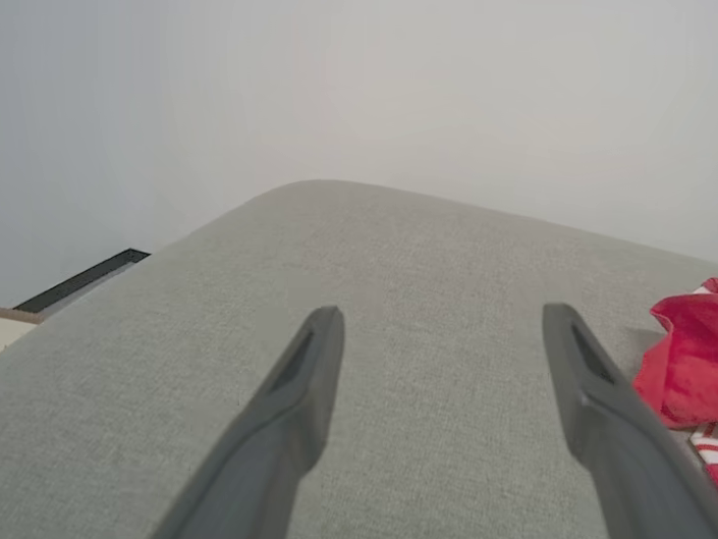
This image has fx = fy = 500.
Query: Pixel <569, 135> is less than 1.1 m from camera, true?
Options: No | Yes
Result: Yes
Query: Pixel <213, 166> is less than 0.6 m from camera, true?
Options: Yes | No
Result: No
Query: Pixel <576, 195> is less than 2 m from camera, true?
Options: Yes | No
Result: Yes
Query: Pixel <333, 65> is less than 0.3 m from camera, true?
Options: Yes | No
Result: No
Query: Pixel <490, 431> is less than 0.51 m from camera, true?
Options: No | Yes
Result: Yes
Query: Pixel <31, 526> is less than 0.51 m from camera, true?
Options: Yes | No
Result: Yes
